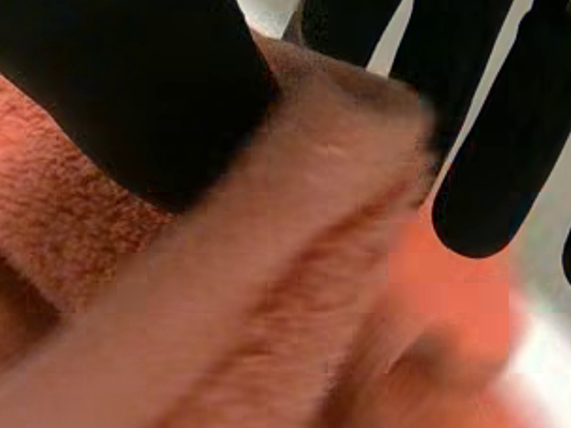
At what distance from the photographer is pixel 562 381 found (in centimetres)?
48.4

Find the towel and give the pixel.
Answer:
[123, 376]

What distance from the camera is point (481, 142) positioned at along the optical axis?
0.436 feet

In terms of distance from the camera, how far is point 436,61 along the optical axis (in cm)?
13.8

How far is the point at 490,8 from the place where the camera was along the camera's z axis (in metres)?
0.136

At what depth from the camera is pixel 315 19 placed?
0.466 ft

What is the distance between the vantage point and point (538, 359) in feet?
1.602

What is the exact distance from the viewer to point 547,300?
1.981ft

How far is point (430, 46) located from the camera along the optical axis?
0.138 m
